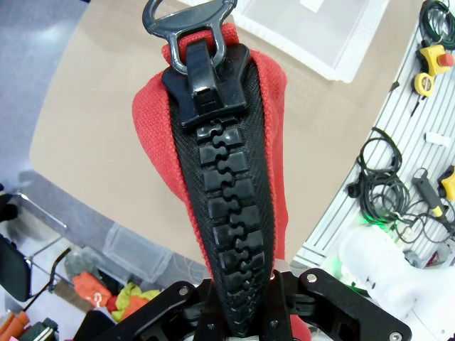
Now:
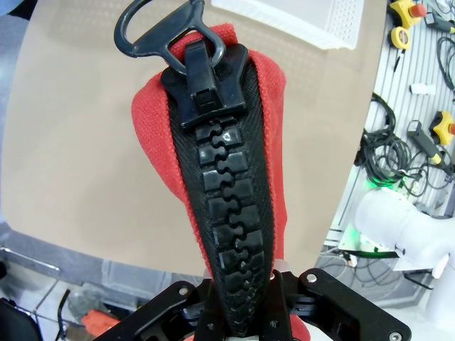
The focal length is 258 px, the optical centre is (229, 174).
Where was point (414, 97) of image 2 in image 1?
[428, 146]
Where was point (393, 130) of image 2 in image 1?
[397, 172]
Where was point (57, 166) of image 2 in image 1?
[83, 128]
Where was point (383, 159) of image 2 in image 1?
[380, 198]
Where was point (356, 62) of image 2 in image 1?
[360, 97]
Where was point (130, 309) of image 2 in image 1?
[121, 282]
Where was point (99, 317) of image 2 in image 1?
[90, 280]
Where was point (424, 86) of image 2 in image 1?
[439, 136]
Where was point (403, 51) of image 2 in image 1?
[423, 97]
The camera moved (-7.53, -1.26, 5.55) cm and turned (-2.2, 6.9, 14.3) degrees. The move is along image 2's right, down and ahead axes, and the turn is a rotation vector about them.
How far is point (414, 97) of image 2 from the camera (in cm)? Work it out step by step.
Same point in image 1: (428, 146)
Lens distortion: too large to triangulate
Estimated depth ≈ 58.3 cm
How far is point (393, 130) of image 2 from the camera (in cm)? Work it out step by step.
Same point in image 1: (397, 172)
Lens distortion: too large to triangulate
Estimated depth ≈ 57.0 cm
